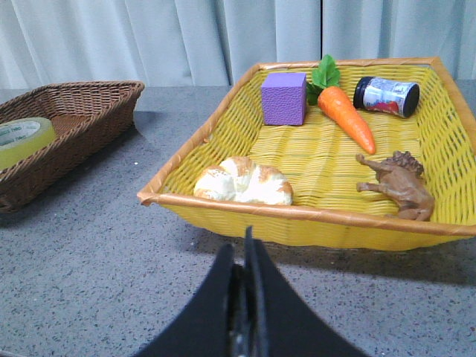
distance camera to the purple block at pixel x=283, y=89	51.7 cm.
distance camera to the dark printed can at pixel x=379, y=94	52.0 cm.
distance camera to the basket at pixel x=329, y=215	27.8 cm.
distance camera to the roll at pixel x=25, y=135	51.8 cm.
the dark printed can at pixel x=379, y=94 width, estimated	4.4 cm.
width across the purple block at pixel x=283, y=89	6.2 cm.
